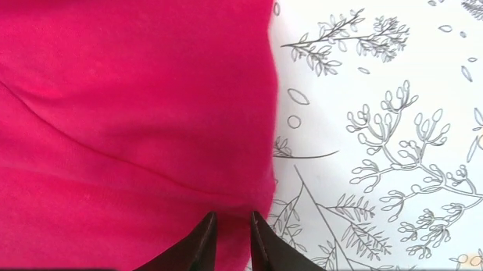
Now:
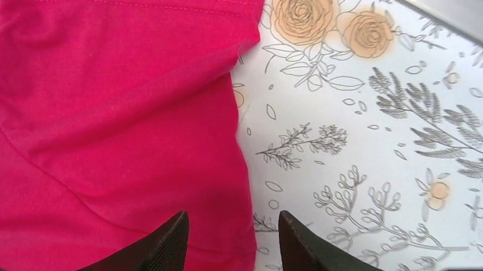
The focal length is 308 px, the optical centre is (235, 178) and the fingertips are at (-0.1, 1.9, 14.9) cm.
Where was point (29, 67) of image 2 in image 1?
out of view
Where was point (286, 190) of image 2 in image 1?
[313, 103]
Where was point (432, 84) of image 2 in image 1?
out of view
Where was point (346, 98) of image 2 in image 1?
out of view
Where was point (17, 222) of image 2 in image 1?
out of view
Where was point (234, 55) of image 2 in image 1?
out of view
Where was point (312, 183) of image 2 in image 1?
[348, 99]
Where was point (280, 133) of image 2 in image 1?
[320, 18]
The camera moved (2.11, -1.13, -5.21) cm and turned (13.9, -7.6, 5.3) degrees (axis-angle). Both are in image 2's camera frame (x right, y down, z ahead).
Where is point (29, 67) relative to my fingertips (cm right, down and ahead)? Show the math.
Same point in image 1: out of view, so can't triangulate
Estimated depth ≈ 18.4 cm
Right of the camera ≈ -12.5 cm
Down from the camera ≈ -6.7 cm
From the fingertips = (right, down, depth) - fingertips = (-12.5, -6.7, 18.4) - (-0.1, 1.9, 14.9) = (-12.4, -8.6, 3.5) cm
Between the fingers? no
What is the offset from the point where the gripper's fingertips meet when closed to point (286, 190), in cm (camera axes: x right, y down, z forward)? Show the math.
Same point in image 1: (313, 103)
Lens distortion: small
Corrected for the turn = (313, 103) rotated by (-13.9, 7.6, -5.3) degrees = (351, 169)
Shift in x = 351 - 286 = 65 px
Pixels from centre = 351 - 235 = 116 px
Depth = (focal length · move right - pixels from centre · move ahead) / shift = (308 · 2.11 - 116 · (-5.21)) / 65 = (649.88 - (-604.36)) / 65 = 1254.24 / 65 = 19.3 cm
Right of the camera = (x - centre x) · depth / focal length = (286 - 235) · 19.3 / 308 = 3.2 cm
Down from the camera = (y - centre y) · depth / focal length = (190 - 178) · 19.3 / 308 = 0.8 cm
From the fingertips = (right, down, depth) - fingertips = (3.2, 0.8, 19.3) - (-0.1, 1.9, 14.9) = (3.3, -1.1, 4.4) cm
Between the fingers? no
